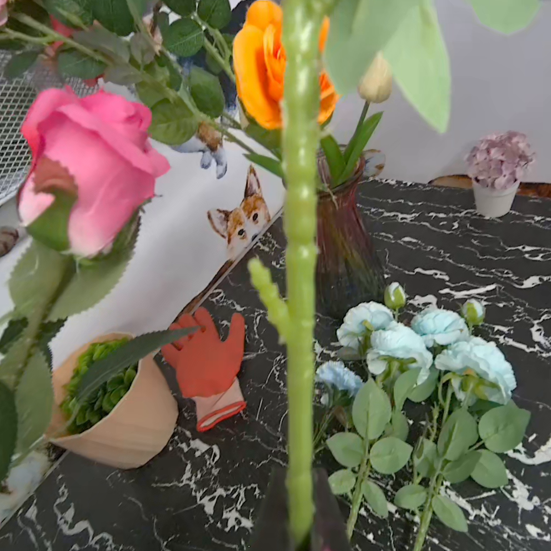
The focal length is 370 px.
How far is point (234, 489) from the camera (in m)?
0.430
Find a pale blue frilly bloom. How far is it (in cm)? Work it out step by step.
Position in the image: (395, 342)
Endpoints: (370, 346), (432, 356)
Size in pixels = √((432 - 370)² + (356 - 346)²) = 63 px
Actual size ≈ 6.6 cm
Distance from the camera = focal length × actual size / size in pixels = 370 × 6.6 / 63 = 38.8 cm
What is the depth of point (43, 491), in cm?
49.7
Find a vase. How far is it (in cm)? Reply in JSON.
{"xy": [351, 281], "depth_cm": 48.8}
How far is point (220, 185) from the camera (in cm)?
68.1
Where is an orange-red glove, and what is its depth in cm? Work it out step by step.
Position in the image: (203, 358)
Endpoints: (177, 380), (243, 350)
Size in pixels = √((243 - 177)² + (380 - 350)²) = 72 px
Actual size ≈ 9.9 cm
Distance from the camera = focal length × actual size / size in pixels = 370 × 9.9 / 72 = 50.9 cm
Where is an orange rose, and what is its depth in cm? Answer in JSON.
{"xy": [258, 41], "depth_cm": 23.1}
